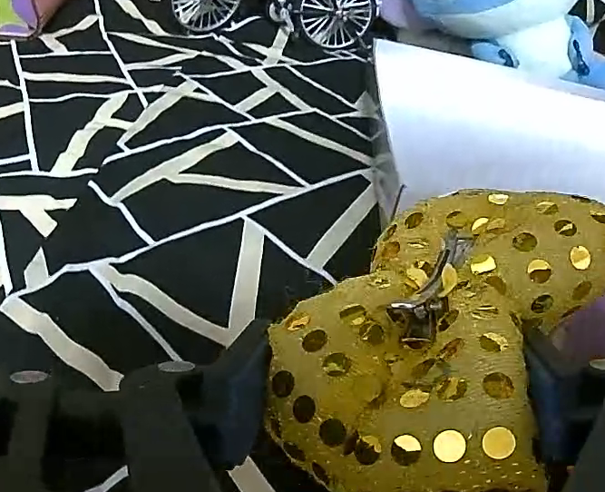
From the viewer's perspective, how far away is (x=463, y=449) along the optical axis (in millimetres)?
114

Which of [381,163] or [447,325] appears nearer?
[447,325]

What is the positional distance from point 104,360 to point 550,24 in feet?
1.368

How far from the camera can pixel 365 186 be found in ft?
1.174

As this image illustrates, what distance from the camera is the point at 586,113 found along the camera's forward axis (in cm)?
47.6

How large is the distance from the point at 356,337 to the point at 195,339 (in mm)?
118

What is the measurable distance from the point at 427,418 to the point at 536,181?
30.5cm

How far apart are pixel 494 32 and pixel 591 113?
0.098m

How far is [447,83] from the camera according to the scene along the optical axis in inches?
18.62

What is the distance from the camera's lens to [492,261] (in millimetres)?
156

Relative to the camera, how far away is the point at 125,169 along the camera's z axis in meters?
0.327

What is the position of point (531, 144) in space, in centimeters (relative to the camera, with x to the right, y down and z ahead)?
(15.4, -6.7, 43.3)

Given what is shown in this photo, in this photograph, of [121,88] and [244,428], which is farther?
[121,88]

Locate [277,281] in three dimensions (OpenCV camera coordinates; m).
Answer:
(-0.011, 0.015, 0.281)

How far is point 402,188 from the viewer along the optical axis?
0.295 meters

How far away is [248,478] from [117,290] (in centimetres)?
9.6

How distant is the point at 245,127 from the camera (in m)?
0.385

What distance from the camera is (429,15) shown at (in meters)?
0.500

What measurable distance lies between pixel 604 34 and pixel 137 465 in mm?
616

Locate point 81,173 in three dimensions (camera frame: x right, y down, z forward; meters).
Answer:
(-0.109, -0.033, 0.319)

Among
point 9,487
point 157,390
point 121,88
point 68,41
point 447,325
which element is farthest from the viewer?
point 68,41

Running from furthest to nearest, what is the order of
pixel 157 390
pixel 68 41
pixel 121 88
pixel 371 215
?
pixel 68 41
pixel 121 88
pixel 371 215
pixel 157 390
